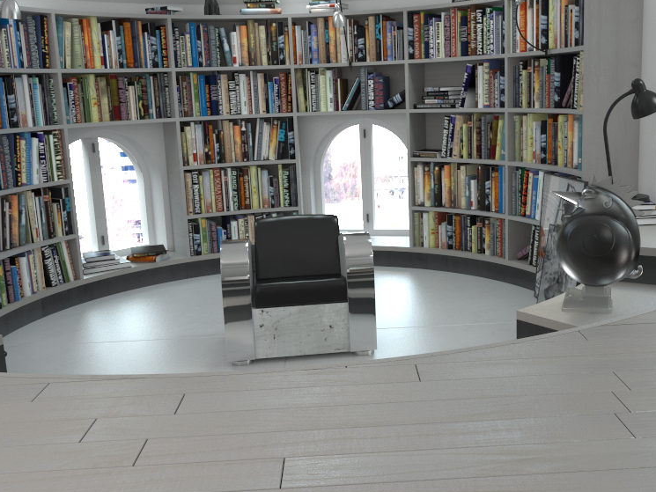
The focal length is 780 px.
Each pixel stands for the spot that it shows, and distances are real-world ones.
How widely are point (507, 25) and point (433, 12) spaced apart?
2.84ft

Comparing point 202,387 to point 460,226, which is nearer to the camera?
point 202,387

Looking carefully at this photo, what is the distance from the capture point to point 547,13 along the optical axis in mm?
5033

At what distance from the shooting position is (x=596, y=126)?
15.1ft

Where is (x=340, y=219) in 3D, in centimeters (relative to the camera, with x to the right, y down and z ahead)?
(49, -103, 3028)

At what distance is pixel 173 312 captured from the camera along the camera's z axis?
17.7 feet

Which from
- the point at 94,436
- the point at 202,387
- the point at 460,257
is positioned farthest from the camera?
the point at 460,257

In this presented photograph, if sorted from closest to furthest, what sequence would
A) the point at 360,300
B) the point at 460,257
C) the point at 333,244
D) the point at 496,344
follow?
1. the point at 496,344
2. the point at 360,300
3. the point at 333,244
4. the point at 460,257

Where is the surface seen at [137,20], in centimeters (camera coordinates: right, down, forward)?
(-146, -173, 609)

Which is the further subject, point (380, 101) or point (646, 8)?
point (380, 101)

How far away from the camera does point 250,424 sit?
1845 mm

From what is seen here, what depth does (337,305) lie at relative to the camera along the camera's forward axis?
4.25 m

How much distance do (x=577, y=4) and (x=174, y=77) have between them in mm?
3044

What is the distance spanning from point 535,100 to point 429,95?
41.3 inches

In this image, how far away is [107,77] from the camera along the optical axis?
5.89 meters

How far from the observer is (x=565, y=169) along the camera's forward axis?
492 centimetres

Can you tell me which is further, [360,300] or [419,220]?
[419,220]

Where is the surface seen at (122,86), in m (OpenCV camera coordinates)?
(-1.53, -1.19, 5.92)

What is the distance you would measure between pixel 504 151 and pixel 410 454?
4.28 metres

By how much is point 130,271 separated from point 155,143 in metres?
1.10

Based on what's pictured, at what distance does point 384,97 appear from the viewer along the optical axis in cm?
623

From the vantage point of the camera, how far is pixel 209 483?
1579 millimetres

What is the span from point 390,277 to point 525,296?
1.14 metres
